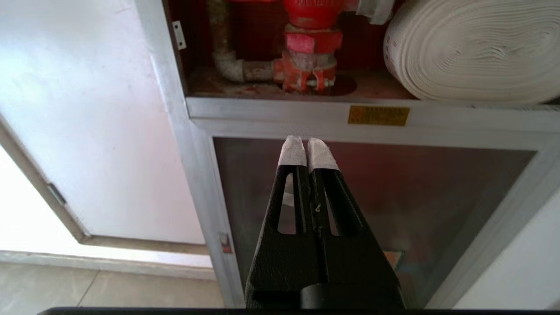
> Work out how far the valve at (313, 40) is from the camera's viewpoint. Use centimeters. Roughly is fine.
about 44 centimeters
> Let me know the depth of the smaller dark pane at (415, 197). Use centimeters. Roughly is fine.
about 57 centimeters
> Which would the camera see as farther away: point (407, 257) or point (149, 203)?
point (149, 203)
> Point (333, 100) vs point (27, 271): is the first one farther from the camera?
nope
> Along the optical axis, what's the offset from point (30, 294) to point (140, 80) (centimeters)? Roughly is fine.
about -49 centimeters
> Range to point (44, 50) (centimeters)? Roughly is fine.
about 68 centimeters
